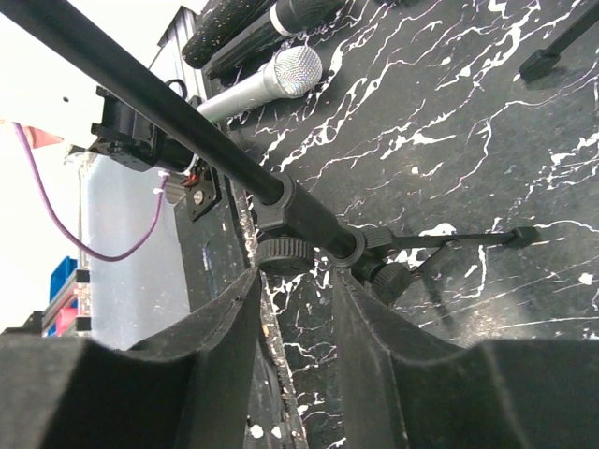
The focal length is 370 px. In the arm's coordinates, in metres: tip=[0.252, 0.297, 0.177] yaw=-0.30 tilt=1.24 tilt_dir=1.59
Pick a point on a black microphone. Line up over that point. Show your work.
Black microphone: pixel (287, 18)
Spot straight below the gripper: (296, 276)
Offset right in the picture ≈ -0.126 m
Offset up in the picture ≈ 0.295 m
Picture right, in the arm's axes = (cos(yaw), sin(yaw)) = (cos(-0.30), sin(-0.30)) = (0.955, -0.296)
Picture up, in the arm's axes = (-sin(yaw), cos(yaw)) = (0.296, 0.955)
Move = offset right × picture right + offset up × picture up = -0.126 × (0.955, -0.296) + 0.295 × (0.296, 0.955) = (-0.033, 0.319) m
Target = tip + move = (0.252, 0.297) + (-0.033, 0.319) = (0.219, 0.616) m
Distance to move = √((-0.033)² + 0.319²) = 0.321 m
Lined up before the move (within 0.02 m)? 0.321 ≥ 0.02, so no
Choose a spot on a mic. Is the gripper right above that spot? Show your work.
Mic: pixel (294, 70)
Spot straight below the gripper: (296, 276)
Offset right in the picture ≈ -0.114 m
Offset up in the picture ≈ 0.223 m
Picture right, in the arm's axes = (cos(yaw), sin(yaw)) = (cos(-0.30), sin(-0.30)) = (0.955, -0.296)
Picture up, in the arm's axes = (-sin(yaw), cos(yaw)) = (0.296, 0.955)
Move = offset right × picture right + offset up × picture up = -0.114 × (0.955, -0.296) + 0.223 × (0.296, 0.955) = (-0.043, 0.247) m
Target = tip + move = (0.252, 0.297) + (-0.043, 0.247) = (0.209, 0.544) m
Distance to move = √((-0.043)² + 0.247²) = 0.251 m
Lined up (within 0.02 m)? 0.251 ≥ 0.02, so no
